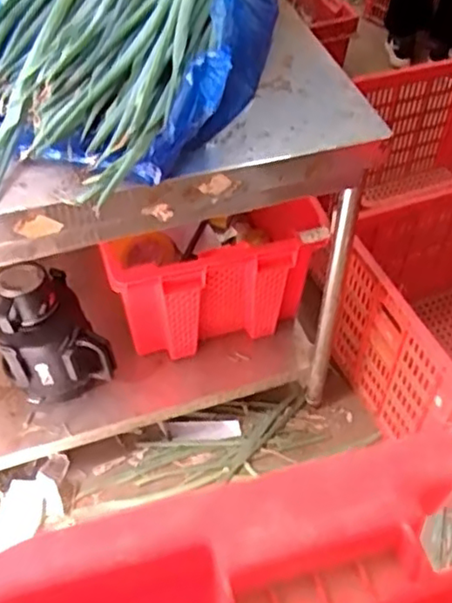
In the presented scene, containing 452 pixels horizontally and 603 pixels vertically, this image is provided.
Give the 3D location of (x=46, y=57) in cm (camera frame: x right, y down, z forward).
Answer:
(-24.0, -32.9, 90.8)

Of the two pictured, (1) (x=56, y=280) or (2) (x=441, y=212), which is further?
(2) (x=441, y=212)

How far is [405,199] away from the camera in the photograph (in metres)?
1.57

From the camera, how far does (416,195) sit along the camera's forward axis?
157.8 centimetres

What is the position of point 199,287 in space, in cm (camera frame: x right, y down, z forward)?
(-5.1, -2.8, 128.7)

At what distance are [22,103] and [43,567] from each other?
782 mm

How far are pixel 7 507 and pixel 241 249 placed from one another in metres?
0.81

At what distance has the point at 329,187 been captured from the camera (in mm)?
1015

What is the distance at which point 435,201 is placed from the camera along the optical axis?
155.9cm

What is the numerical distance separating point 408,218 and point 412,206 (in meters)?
0.03

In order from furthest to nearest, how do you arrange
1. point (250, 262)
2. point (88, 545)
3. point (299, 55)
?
point (250, 262)
point (299, 55)
point (88, 545)

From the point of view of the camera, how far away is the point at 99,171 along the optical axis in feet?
2.77

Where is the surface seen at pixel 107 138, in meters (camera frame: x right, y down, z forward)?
(-0.153, -0.213, 0.869)

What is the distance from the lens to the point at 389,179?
243.1 centimetres

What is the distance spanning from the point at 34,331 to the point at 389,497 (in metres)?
1.12

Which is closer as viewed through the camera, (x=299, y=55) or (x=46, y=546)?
(x=46, y=546)

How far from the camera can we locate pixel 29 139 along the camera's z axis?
886 mm

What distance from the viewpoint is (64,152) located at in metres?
0.87

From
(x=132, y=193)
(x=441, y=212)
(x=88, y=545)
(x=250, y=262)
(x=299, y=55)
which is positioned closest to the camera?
(x=88, y=545)

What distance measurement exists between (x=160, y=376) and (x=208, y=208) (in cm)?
65.4

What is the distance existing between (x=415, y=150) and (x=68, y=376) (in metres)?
1.57

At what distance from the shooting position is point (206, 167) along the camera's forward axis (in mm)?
903

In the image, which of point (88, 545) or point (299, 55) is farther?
point (299, 55)
